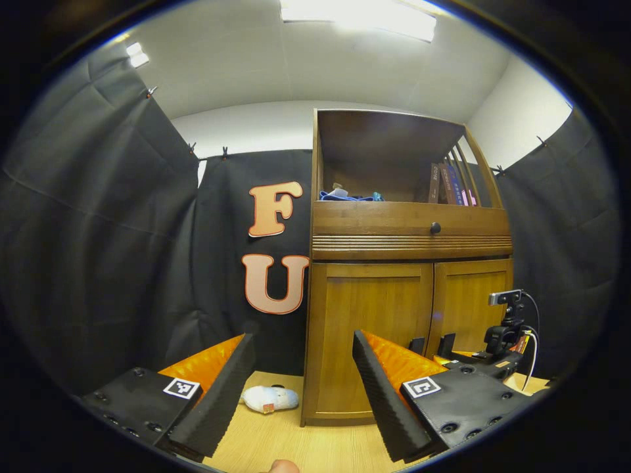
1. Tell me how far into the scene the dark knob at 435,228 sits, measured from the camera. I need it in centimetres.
From the viewpoint of this photo, the dark knob at 435,228 is 42.9 cm away.
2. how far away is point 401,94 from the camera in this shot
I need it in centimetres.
Relative to the camera, point 401,94 sits at a depth of 151.5 cm.
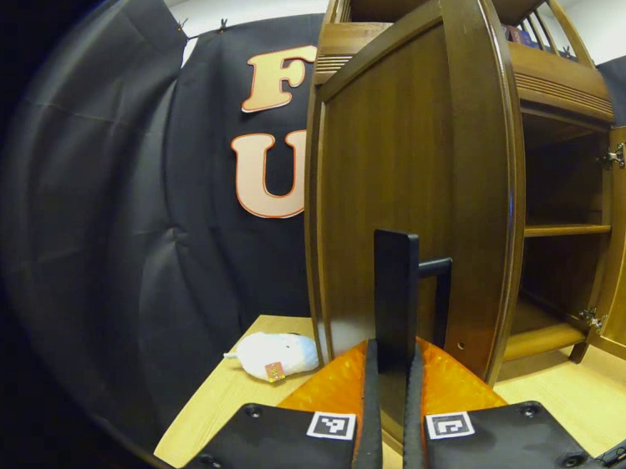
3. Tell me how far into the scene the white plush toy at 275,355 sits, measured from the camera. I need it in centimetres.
From the viewpoint of this photo, the white plush toy at 275,355 is 52.3 cm away.
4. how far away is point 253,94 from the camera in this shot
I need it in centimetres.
Relative to the camera, point 253,94 sits at a depth of 87.3 cm.
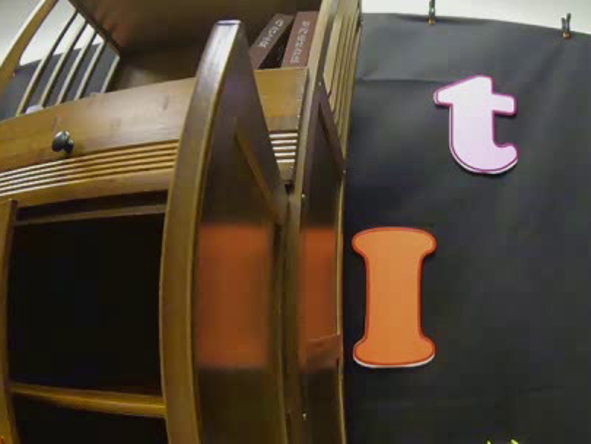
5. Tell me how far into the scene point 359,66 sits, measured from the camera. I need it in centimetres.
From the viewpoint of this photo, point 359,66 is 109.3 cm away.
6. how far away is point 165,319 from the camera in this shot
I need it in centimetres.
Relative to the camera, point 165,319 sits at a depth of 14.6 cm.
